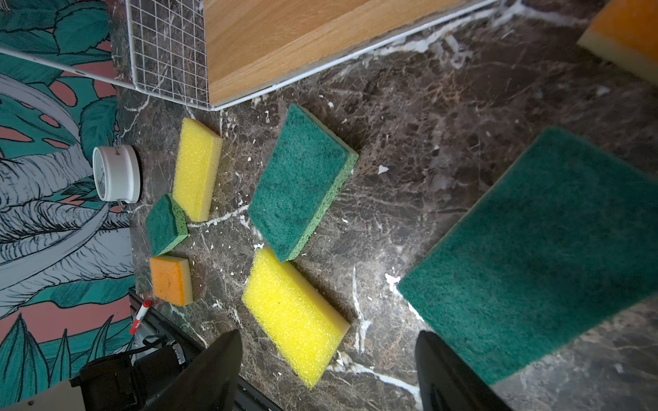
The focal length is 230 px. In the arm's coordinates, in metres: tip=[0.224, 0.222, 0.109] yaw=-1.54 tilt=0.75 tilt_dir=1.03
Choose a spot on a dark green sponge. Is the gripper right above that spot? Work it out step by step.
Dark green sponge: at (555, 256)
Where the gripper would land: (395, 283)
Gap right in the picture ≈ 0.077 m
Gap up in the picture ≈ 0.030 m
Picture right, in the arm's axes = (cos(yaw), sin(yaw)) = (cos(-1.54), sin(-1.54)) = (0.031, -1.000)
Picture up, in the arm's axes = (-sin(yaw), cos(yaw)) = (1.000, 0.031)
Move = gap right · picture right + gap up · picture up = 0.077 · (0.031, -1.000) + 0.030 · (1.000, 0.031) = (0.032, -0.076) m
New position = tip + move = (0.224, 0.222) + (0.032, -0.076) = (0.256, 0.146) m
Length of the move = √(0.032² + (-0.076)²) = 0.082 m
Lined up (within 0.02 m)? 0.082 ≥ 0.02, so no
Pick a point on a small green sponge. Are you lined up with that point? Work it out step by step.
Small green sponge: at (165, 224)
Where the gripper would land: (395, 283)
Gap right in the picture ≈ -0.376 m
Gap up in the picture ≈ 0.009 m
Picture right, in the arm's axes = (cos(yaw), sin(yaw)) = (cos(-1.54), sin(-1.54)) = (0.031, -1.000)
Picture up, in the arm's axes = (-sin(yaw), cos(yaw)) = (1.000, 0.031)
Move = gap right · picture right + gap up · picture up = -0.376 · (0.031, -1.000) + 0.009 · (1.000, 0.031) = (-0.003, 0.376) m
New position = tip + move = (0.224, 0.222) + (-0.003, 0.376) = (0.221, 0.598) m
Length of the move = √((-0.003)² + 0.376²) = 0.376 m
Lined up (within 0.02 m)? 0.376 ≥ 0.02, so no
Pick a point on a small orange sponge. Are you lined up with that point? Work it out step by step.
Small orange sponge: at (170, 279)
Where the gripper would land: (395, 283)
Gap right in the picture ≈ -0.377 m
Gap up in the picture ≈ -0.078 m
Picture right, in the arm's axes = (cos(yaw), sin(yaw)) = (cos(-1.54), sin(-1.54)) = (0.031, -1.000)
Picture up, in the arm's axes = (-sin(yaw), cos(yaw)) = (1.000, 0.031)
Move = gap right · picture right + gap up · picture up = -0.377 · (0.031, -1.000) + (-0.078) · (1.000, 0.031) = (-0.090, 0.375) m
New position = tip + move = (0.224, 0.222) + (-0.090, 0.375) = (0.134, 0.597) m
Length of the move = √((-0.090)² + 0.375²) = 0.386 m
Lined up (within 0.02 m)? 0.386 ≥ 0.02, so no
